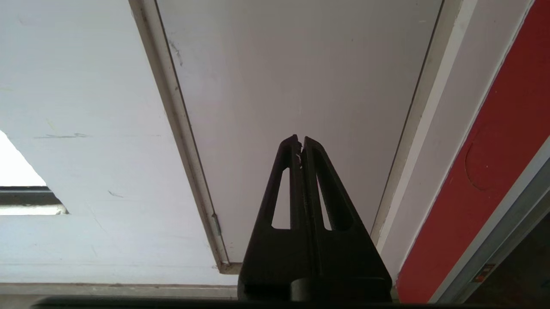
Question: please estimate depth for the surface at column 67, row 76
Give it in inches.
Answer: 21.9 inches

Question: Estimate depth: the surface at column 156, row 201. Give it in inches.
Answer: 31.3 inches

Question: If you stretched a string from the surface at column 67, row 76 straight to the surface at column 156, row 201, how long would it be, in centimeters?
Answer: 38.4 centimeters

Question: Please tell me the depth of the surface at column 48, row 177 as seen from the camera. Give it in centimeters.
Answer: 74.5 centimeters

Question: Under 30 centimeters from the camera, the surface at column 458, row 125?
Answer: no

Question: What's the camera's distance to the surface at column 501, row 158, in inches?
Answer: 20.3 inches

